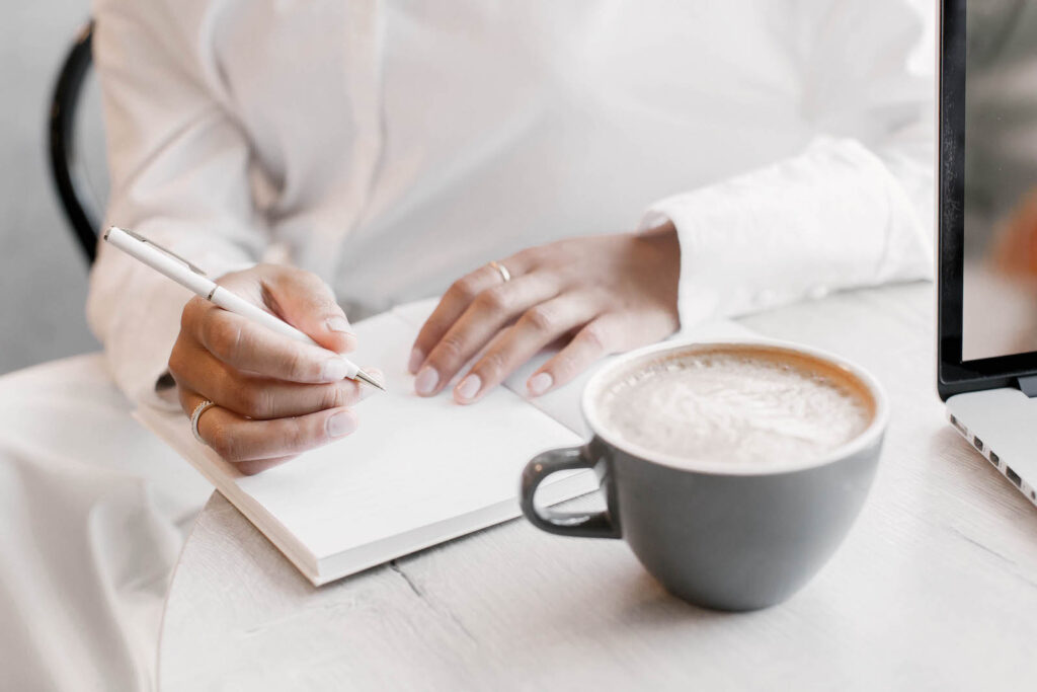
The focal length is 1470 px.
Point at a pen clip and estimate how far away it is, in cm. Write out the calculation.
Position in the image: (163, 250)
Endpoints: (120, 228), (206, 274)
Apparent size = √((206 − 120)² + (274 − 228)²) = 98 px
True size ≈ 4.0 cm
Distance from the camera = focal length × true size / apparent size = 1470 × 4.0 / 98 = 60.0 cm
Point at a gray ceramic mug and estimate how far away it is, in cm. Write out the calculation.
Position in the image: (720, 500)
Endpoints: (524, 503), (866, 492)
Apparent size = √((866 − 524)² + (503 − 492)²) = 342 px
True size ≈ 10.9 cm
Distance from the camera = focal length × true size / apparent size = 1470 × 10.9 / 342 = 46.9 cm
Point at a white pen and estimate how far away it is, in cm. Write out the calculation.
Position in the image: (213, 289)
Endpoints: (106, 230), (383, 388)
Apparent size = √((383 − 106)² + (388 − 230)²) = 319 px
True size ≈ 12.9 cm
Distance from the camera = focal length × true size / apparent size = 1470 × 12.9 / 319 = 59.4 cm
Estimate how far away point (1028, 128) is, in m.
0.565
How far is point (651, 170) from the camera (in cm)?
87.4
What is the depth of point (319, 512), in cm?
54.0
